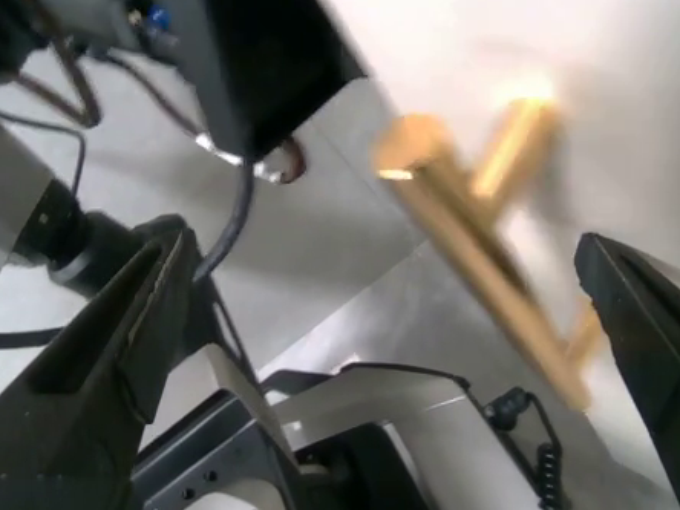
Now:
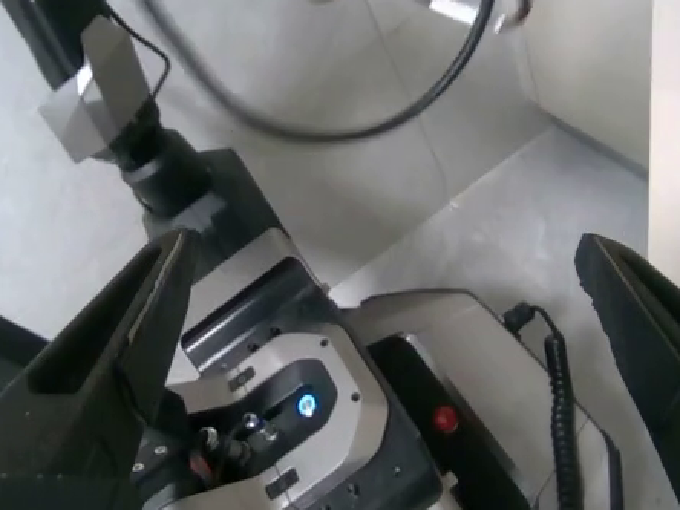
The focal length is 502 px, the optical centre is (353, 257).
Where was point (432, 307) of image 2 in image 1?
[416, 393]
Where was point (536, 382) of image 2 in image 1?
[524, 501]
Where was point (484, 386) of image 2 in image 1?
[467, 501]
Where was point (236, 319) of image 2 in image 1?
[167, 458]
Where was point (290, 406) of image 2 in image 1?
out of view
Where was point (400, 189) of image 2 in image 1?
[402, 214]
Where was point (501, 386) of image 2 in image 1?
[486, 504]
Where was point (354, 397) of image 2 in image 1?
out of view
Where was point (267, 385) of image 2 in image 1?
out of view
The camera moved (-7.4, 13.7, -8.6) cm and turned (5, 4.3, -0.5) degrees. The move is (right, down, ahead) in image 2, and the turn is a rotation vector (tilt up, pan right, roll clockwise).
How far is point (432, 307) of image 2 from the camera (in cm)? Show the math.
Match in image 1: (416, 393)
Lens distortion: small
With the camera's turn undone = (416, 393) rotated by (-5, -4.3, 0.5) degrees = (378, 441)
Disparity in y = 441 - 307 = 134 px
Pixels from centre = 441 - 257 = 184 px
Depth = (focal length * move down - pixels from centre * move ahead) / disparity = (502 * 13.7 - 184 * (-8.6)) / 134 = (6877.4 - (-1582.4)) / 134 = 8459.8 / 134 = 63.1 cm
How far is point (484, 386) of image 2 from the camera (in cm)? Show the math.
Match in image 1: (467, 501)
Lens distortion: small
With the camera's turn undone = (467, 501) rotated by (-5, -4.3, 0.5) degrees = (430, 555)
Disparity in y = 555 - 386 = 169 px
Pixels from centre = 555 - 257 = 298 px
Depth = (focal length * move down - pixels from centre * move ahead) / disparity = (502 * 13.7 - 298 * (-8.6)) / 169 = (6877.4 - (-2562.8)) / 169 = 9440.2 / 169 = 55.9 cm
